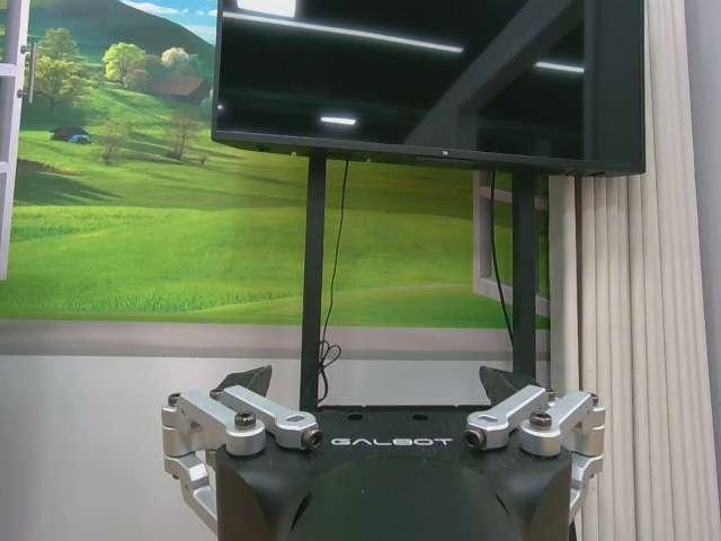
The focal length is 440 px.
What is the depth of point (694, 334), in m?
1.074
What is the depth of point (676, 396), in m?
1.057
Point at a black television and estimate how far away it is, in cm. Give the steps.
Location: (474, 83)
Edges: (214, 87), (642, 87)
Size in the image = 642 - 214 = 428 px
True size ~ 95.6 cm
Depth = focal length * true size / size in the image = 440 * 95.6 / 428 = 98.3 cm
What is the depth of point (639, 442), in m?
1.040
